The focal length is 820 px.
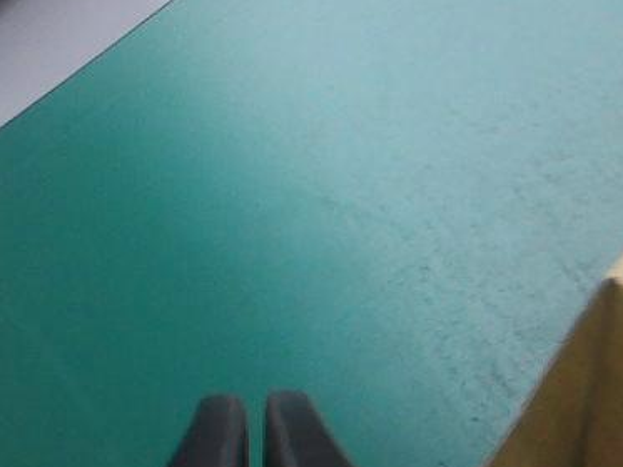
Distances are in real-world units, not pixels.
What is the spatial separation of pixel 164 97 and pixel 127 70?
0.05m

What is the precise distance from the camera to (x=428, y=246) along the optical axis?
0.50 metres

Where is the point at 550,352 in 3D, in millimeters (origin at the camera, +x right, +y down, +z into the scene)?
(127, 64, 454)

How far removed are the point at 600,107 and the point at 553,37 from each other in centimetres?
6.0

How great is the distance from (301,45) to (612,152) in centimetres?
22.9

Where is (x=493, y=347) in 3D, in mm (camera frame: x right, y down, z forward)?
(99, 63, 464)

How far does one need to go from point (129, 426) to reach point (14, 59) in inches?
60.18

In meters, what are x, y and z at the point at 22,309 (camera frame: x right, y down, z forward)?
(-0.209, 0.055, 0.584)

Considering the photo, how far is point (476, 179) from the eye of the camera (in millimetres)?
510

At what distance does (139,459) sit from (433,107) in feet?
0.95

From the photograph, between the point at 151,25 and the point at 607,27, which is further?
the point at 151,25

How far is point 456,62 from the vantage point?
55.0cm

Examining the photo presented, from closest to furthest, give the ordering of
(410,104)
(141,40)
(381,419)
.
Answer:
1. (381,419)
2. (410,104)
3. (141,40)

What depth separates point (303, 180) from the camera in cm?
55.1

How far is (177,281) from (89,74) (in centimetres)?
21.9

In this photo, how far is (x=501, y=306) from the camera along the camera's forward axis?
1.550 ft

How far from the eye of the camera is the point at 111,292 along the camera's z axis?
56.4cm

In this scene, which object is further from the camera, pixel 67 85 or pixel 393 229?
pixel 67 85

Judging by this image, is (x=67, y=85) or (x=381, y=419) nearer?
(x=381, y=419)

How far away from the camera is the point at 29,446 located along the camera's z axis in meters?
0.53

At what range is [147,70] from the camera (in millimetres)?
644

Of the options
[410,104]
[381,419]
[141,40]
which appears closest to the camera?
[381,419]

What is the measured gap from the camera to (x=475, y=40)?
0.55 metres
